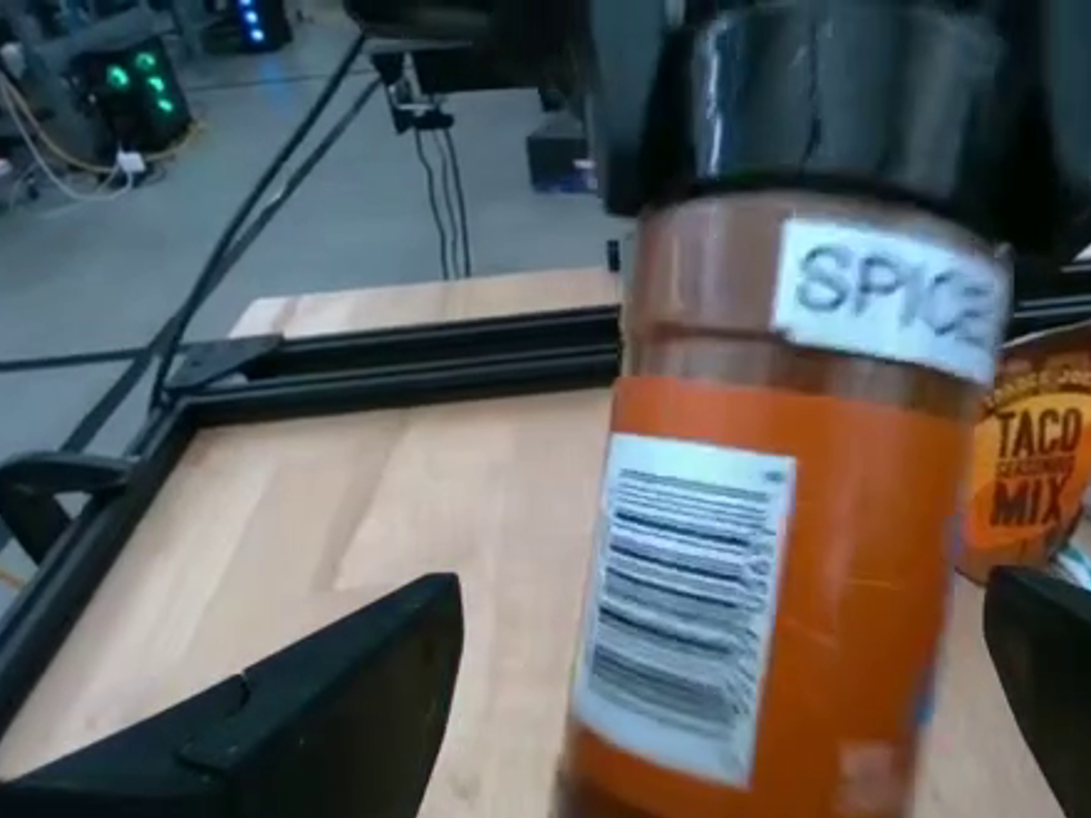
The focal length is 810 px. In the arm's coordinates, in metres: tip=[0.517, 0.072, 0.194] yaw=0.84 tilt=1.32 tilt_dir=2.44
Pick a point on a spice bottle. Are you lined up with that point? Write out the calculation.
Spice bottle: pixel (750, 596)
Going straight down, the gripper lands at: (718, 594)
Error right in the image ≈ 0.002 m
Error up in the image ≈ -0.023 m
Image right, in the arm's axes = (cos(yaw), sin(yaw)) = (cos(0.84), sin(0.84)) = (0.667, 0.745)
Image up, in the arm's axes = (-sin(yaw), cos(yaw)) = (-0.745, 0.667)
Move = error right × image right + error up × image up = 0.002 × (0.667, 0.745) + (-0.023) × (-0.745, 0.667) = (0.018, -0.014) m
Goal = tip + move = (0.517, 0.072) + (0.018, -0.014) = (0.535, 0.058) m
Distance to move = √(0.018² + (-0.014)²) = 0.023 m
Lined up (within 0.02 m)? 0.023 ≥ 0.02, so no
